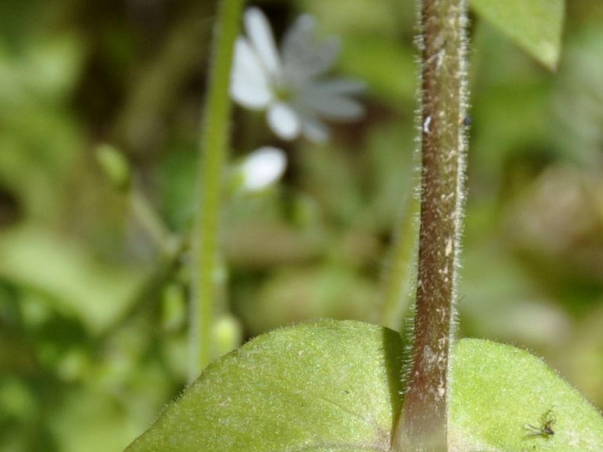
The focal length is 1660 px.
Question: Is the white flower at pixel (292, 78) in excess of 500 mm from the lens?
[A] No
[B] Yes
Answer: A

Question: Is the notched white petal at pixel (248, 78) more than 100 mm from where the picture was taken?
[A] Yes
[B] No
Answer: A

Question: Which one is less deep in the scene, the spot at (33, 403) or the spot at (184, 421)?
[A] the spot at (184, 421)
[B] the spot at (33, 403)
Answer: A

Question: Could you work out the distance between the notched white petal at pixel (248, 78) and the white flower at pixel (292, 78)?
Answer: 6 mm

Question: Depth to the spot at (96, 447), please.
[A] 409 mm
[B] 233 mm
Answer: B

Question: What's the depth of the spot at (296, 359) in this frame?
[A] 144 mm
[B] 245 mm
Answer: A

Question: Roughly how far is the spot at (296, 359) from the spot at (184, 421) in the actual scene?
[A] 22 mm
[B] 12 mm
Answer: B

